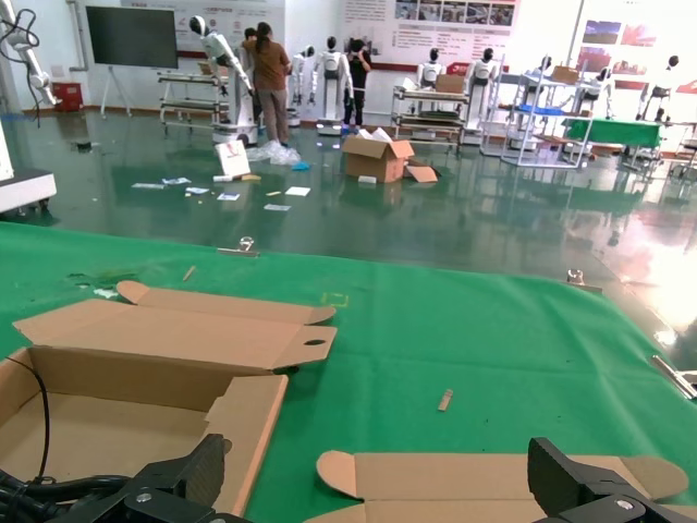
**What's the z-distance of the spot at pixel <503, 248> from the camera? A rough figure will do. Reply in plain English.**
The spot at pixel <503, 248> has a depth from the camera of 289 cm.

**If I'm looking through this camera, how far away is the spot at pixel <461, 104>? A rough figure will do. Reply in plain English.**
The spot at pixel <461, 104> is at a depth of 525 cm.

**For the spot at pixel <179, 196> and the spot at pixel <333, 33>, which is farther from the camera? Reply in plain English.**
Comparing the spot at pixel <179, 196> with the spot at pixel <333, 33>, the object at greater depth is the spot at pixel <333, 33>.

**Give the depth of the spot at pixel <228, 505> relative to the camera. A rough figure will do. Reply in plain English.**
From the look of it, the spot at pixel <228, 505> is 27 cm from the camera.

